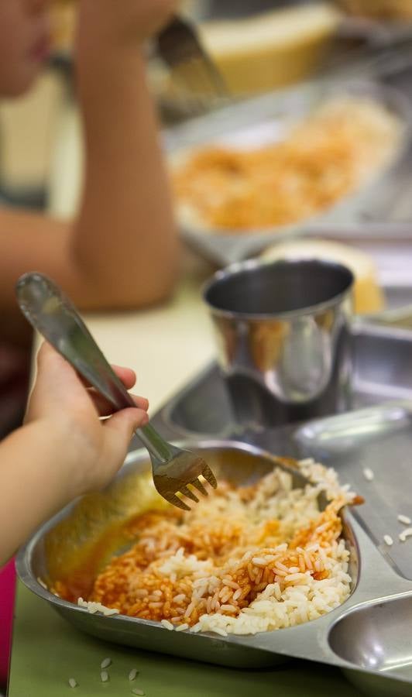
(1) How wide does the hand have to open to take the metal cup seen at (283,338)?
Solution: 70 mm
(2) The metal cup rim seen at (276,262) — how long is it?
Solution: 80 mm
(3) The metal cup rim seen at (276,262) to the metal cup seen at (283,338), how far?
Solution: 70 mm
